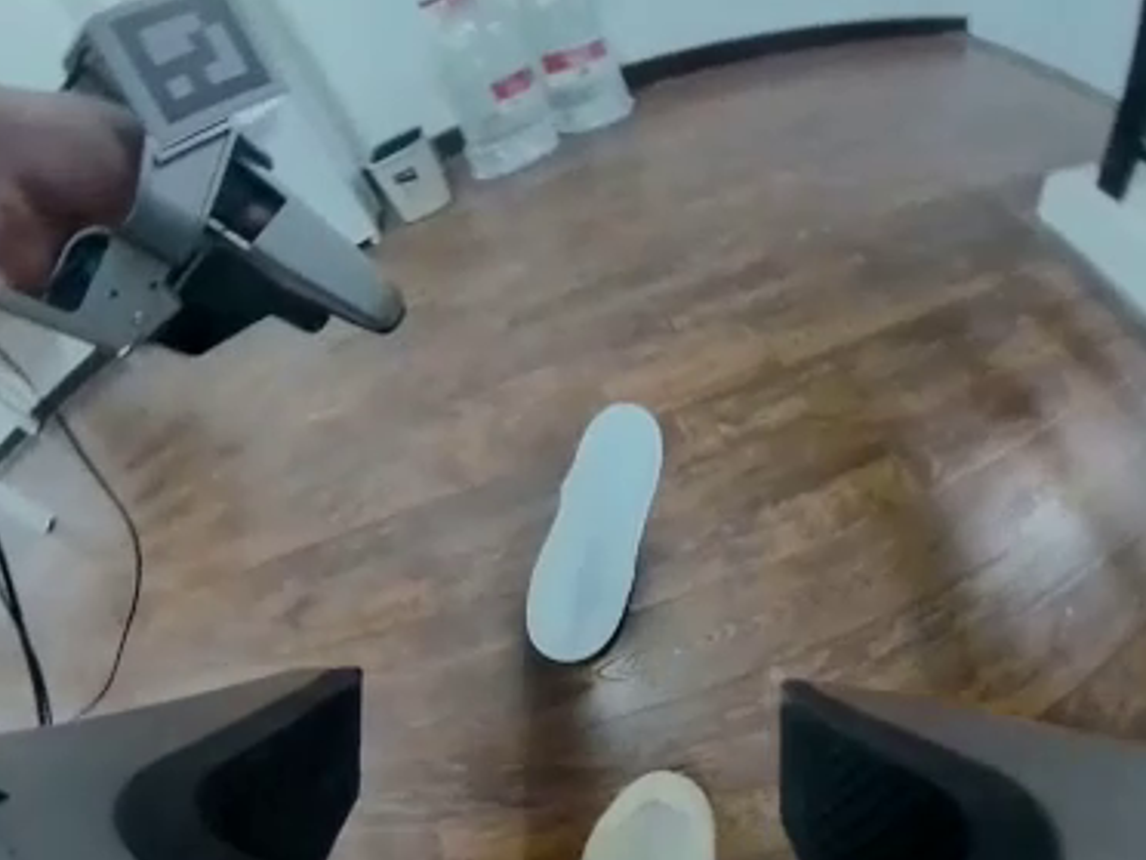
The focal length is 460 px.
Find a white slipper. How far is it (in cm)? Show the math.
Pixel: (583, 574)
Edge pixels: (557, 520), (638, 547)
Size in pixels = sqrt((638 - 557)**2 + (547 - 520)**2) = 85 px
True size ~ 10.5 cm
Depth = focal length * true size / size in pixels = 460 * 10.5 / 85 = 56.8 cm
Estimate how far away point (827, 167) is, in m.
0.86
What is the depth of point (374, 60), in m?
1.14
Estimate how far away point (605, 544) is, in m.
0.54
